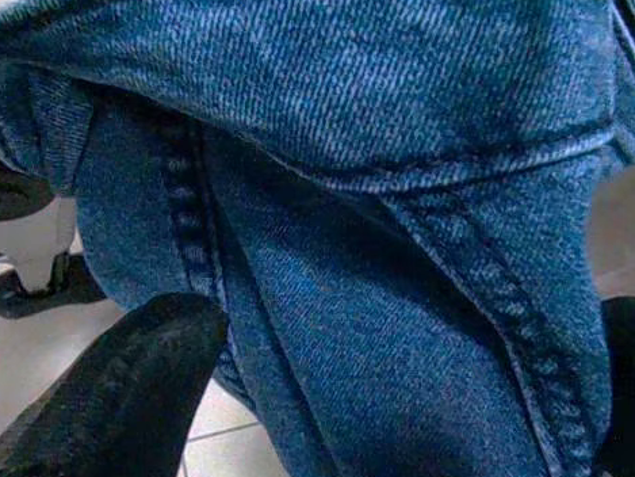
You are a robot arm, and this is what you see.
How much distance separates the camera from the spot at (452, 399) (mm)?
86

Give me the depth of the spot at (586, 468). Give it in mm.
83

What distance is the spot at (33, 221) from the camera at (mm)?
449

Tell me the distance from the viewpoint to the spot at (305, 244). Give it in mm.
101

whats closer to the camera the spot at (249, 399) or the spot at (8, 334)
spot at (249, 399)

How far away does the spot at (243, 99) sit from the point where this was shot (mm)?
75

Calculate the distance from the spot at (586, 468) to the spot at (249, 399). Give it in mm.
77

